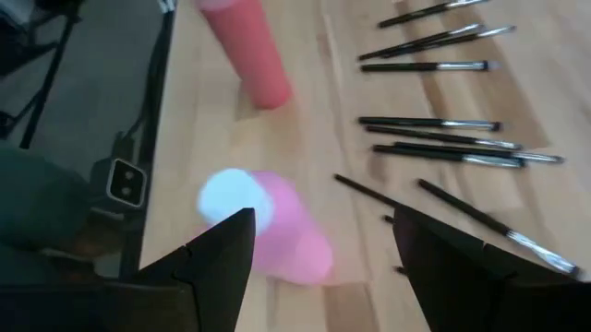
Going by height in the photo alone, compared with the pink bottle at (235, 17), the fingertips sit lower.
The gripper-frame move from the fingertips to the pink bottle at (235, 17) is 6.5 cm left, 8.5 cm up and 17.2 cm forward.
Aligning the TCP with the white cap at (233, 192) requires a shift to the left.
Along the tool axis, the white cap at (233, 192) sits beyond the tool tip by 3.6 cm.
